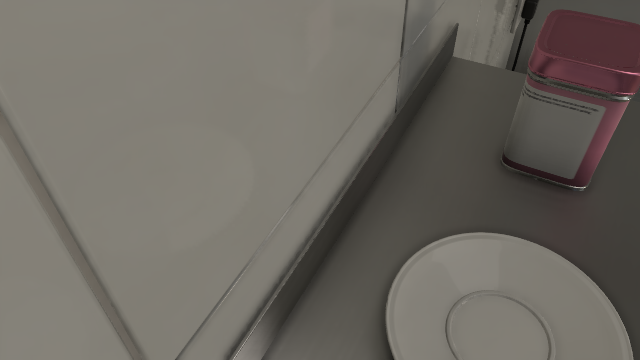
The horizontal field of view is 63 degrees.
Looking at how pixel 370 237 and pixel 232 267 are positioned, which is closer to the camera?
pixel 232 267

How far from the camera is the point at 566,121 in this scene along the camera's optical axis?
0.397m

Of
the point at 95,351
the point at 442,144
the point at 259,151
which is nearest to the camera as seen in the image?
the point at 95,351

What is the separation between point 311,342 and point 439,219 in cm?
14.5

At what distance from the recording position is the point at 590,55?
0.369 m

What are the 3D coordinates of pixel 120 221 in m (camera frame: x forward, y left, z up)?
(0.178, 0.068, -0.014)

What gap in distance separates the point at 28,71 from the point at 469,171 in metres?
0.383

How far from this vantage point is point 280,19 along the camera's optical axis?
230 mm

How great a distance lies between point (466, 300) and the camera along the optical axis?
1.165 ft

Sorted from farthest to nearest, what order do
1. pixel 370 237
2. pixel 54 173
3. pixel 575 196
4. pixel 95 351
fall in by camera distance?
pixel 575 196
pixel 370 237
pixel 95 351
pixel 54 173

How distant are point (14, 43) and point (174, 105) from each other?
6.4 centimetres

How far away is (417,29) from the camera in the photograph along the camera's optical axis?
1.434ft

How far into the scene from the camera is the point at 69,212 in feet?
0.511

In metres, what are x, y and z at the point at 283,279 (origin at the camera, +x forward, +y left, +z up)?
(0.331, 0.023, -0.063)

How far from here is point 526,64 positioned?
1.239 meters

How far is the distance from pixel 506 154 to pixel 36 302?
0.385 meters

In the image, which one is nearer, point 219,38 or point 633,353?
point 219,38

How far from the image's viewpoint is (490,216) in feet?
1.367

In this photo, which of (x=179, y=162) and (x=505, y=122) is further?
(x=505, y=122)

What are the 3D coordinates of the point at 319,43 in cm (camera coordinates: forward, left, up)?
(27.5, 0.0, 7.2)

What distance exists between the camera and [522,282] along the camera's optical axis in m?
0.361

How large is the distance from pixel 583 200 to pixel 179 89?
36.4cm

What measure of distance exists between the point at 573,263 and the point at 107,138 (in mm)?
345
